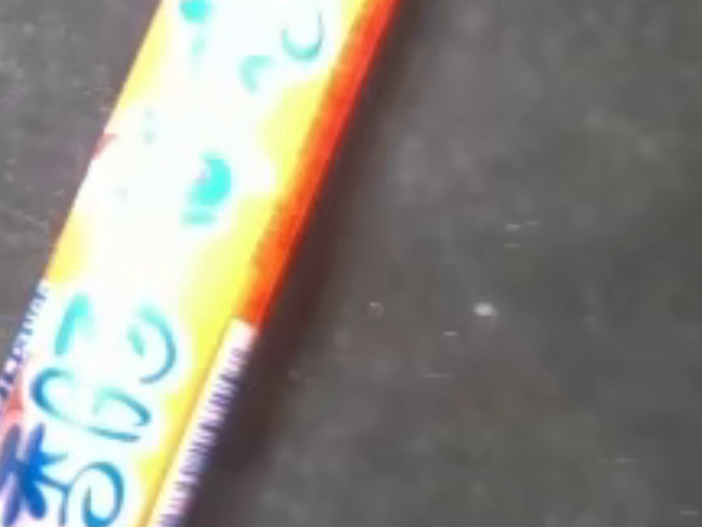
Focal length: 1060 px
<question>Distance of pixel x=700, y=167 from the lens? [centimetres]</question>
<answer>Roughly 16.2 centimetres.</answer>
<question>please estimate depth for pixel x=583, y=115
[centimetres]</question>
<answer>16.2 centimetres.</answer>
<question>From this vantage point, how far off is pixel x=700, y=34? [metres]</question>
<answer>That's 0.165 metres.</answer>
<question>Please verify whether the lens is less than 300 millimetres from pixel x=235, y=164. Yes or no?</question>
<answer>yes</answer>
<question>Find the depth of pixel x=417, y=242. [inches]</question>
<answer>Around 6.2 inches.</answer>
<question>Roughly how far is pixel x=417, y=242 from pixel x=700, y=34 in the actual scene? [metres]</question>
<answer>Roughly 0.052 metres.</answer>
